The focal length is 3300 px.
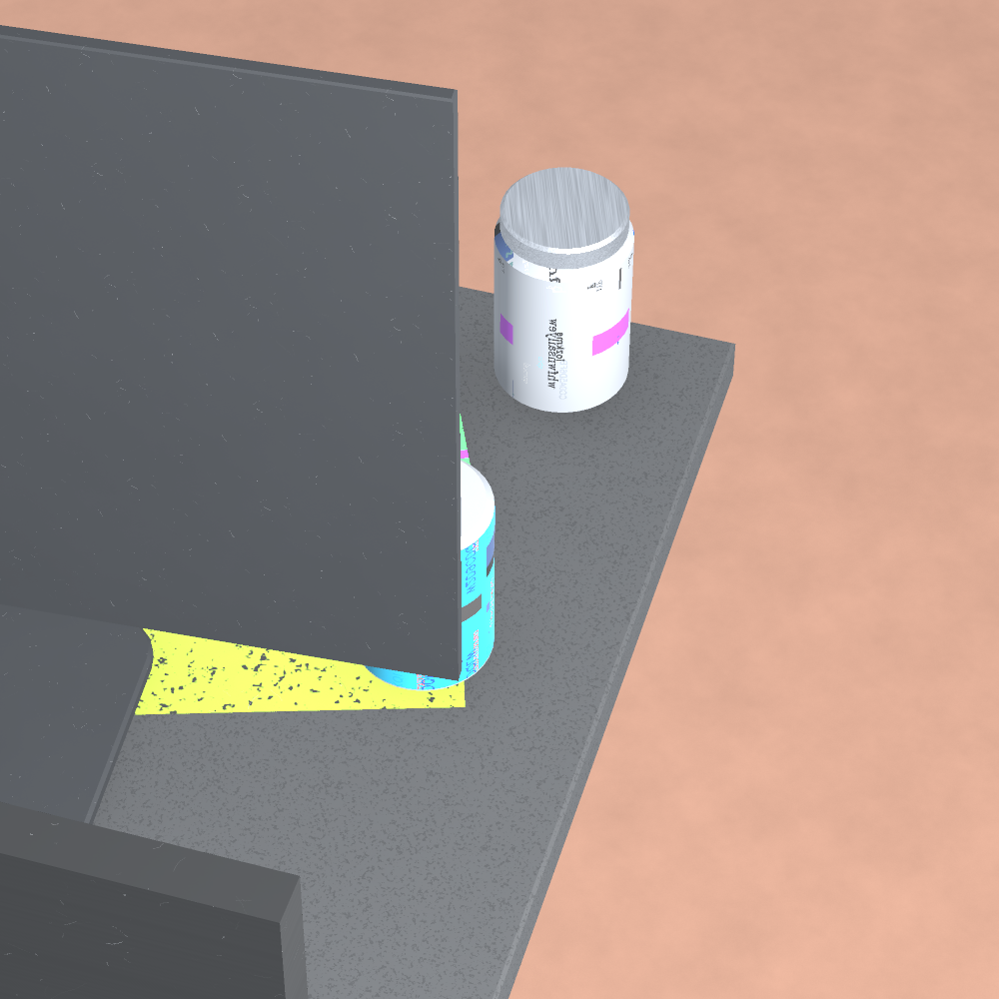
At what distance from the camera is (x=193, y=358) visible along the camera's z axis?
145.4 cm

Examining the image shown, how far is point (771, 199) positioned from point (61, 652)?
140.7cm

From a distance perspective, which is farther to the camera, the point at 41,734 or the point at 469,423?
the point at 469,423

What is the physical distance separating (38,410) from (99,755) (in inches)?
9.51

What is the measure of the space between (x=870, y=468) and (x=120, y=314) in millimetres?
1402

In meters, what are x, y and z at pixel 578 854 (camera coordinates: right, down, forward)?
(0.060, 0.267, 2.482)

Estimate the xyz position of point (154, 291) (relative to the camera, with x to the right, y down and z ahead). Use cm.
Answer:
(-15.0, -9.0, 142.9)

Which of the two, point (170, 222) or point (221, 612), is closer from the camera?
point (170, 222)

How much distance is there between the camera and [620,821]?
2503mm

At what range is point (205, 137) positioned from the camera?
1358 millimetres

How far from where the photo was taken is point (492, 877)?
1632 mm

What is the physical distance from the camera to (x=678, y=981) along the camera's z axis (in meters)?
2.40

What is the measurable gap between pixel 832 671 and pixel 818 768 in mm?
100

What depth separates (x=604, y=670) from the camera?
5.658ft

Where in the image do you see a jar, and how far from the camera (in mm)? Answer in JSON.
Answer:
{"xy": [562, 290], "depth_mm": 1780}

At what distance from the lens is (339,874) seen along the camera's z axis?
1633mm

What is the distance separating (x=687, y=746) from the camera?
2554mm

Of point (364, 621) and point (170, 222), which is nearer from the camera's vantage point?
point (170, 222)
